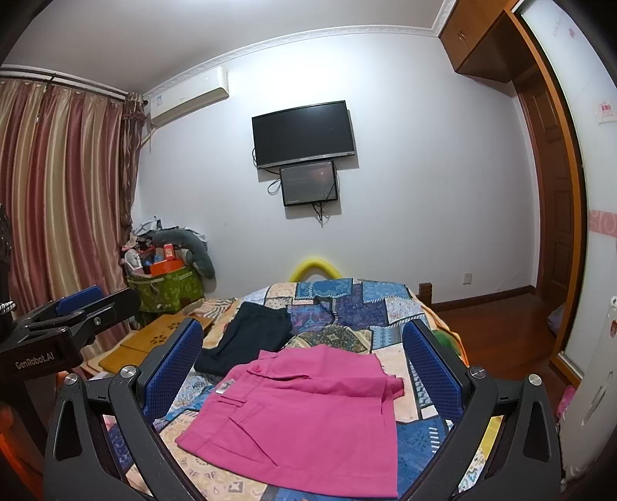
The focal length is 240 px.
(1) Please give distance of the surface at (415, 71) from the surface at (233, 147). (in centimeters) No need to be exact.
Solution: 167
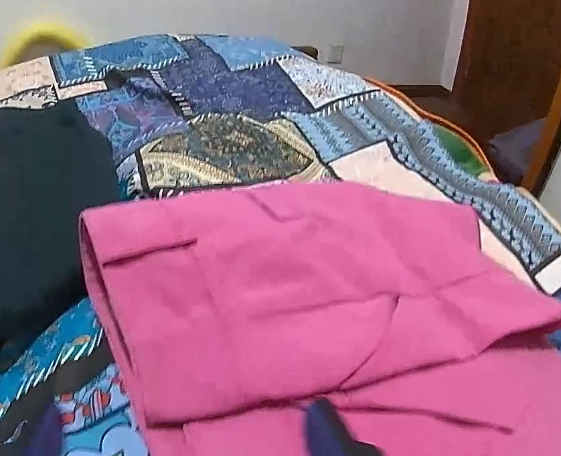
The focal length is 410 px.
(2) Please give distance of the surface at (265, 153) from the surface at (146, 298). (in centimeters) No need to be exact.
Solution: 32
